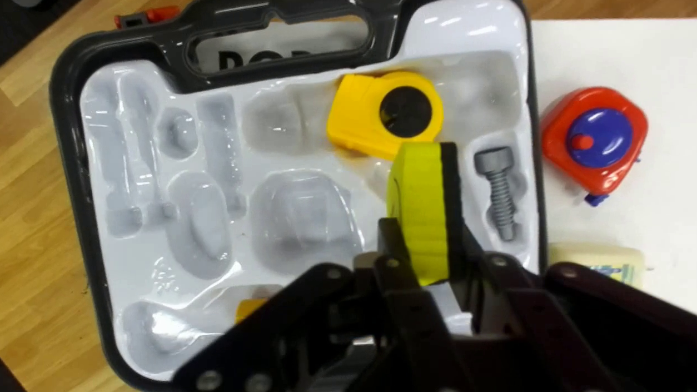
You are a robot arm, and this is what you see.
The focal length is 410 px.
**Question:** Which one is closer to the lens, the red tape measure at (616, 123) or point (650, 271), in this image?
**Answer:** the red tape measure at (616, 123)

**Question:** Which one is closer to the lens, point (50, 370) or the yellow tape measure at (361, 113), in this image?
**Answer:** the yellow tape measure at (361, 113)

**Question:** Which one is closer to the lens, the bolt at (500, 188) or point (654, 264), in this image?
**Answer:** the bolt at (500, 188)

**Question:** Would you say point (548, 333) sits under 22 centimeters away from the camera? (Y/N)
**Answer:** Y

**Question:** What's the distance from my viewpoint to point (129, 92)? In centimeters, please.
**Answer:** approx. 24 centimeters

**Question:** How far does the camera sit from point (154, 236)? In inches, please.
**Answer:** approx. 10 inches

